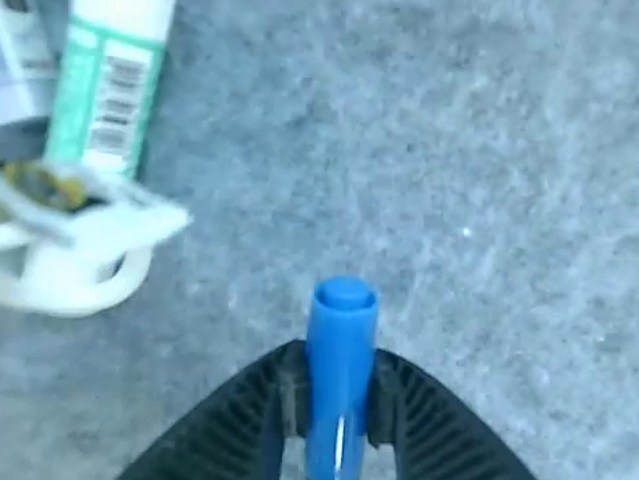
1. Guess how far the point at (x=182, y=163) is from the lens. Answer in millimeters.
154
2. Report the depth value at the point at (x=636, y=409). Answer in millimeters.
151
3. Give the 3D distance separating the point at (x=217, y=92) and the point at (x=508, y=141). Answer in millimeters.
70
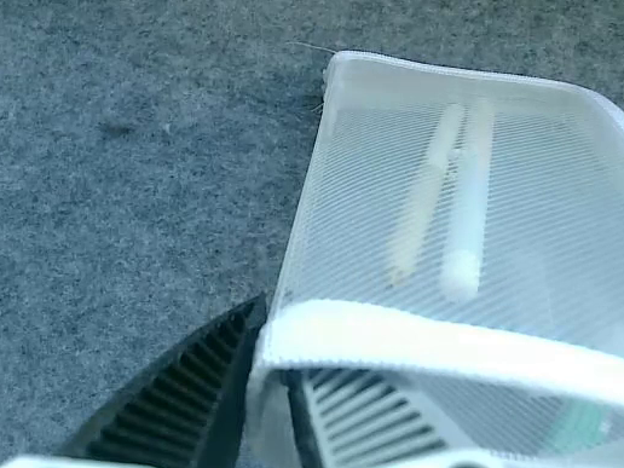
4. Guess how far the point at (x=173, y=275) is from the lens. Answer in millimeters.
261
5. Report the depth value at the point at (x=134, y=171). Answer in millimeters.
276
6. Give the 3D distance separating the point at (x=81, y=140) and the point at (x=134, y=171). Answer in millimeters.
35
